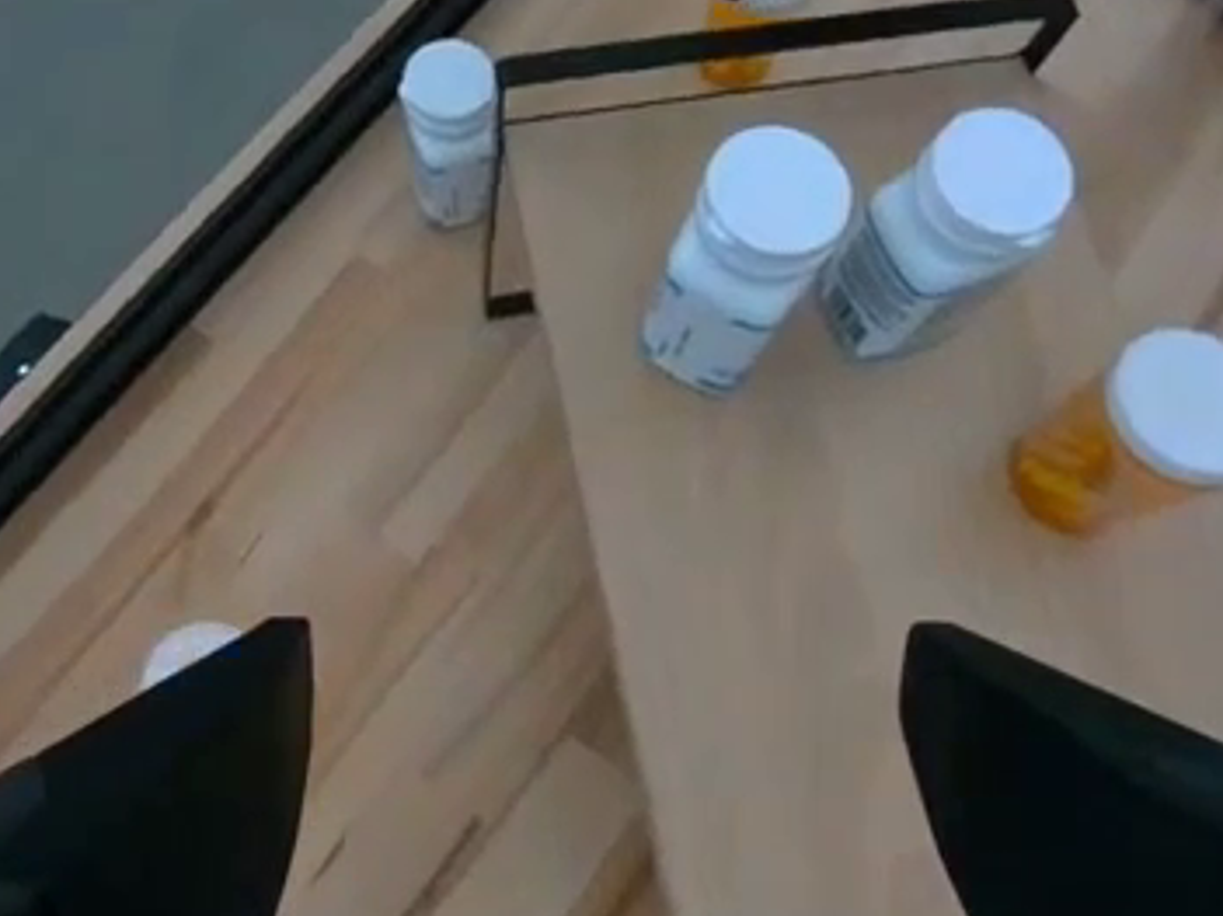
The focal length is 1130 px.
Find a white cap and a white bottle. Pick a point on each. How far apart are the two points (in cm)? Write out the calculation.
White cap: at (1189, 388), depth ≈ 30.1 cm
White bottle: at (764, 231), depth ≈ 29.3 cm
Offset across the image ≈ 12.3 cm
Depth offset = 30.1 − 29.3 = 0.8 cm
Straight-line distance = √(offset across the image² + depth offset²) = √(12.3² + 0.8²) = 12.3 cm
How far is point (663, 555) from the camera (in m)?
0.351
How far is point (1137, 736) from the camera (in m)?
0.081
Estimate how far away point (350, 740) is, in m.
0.473
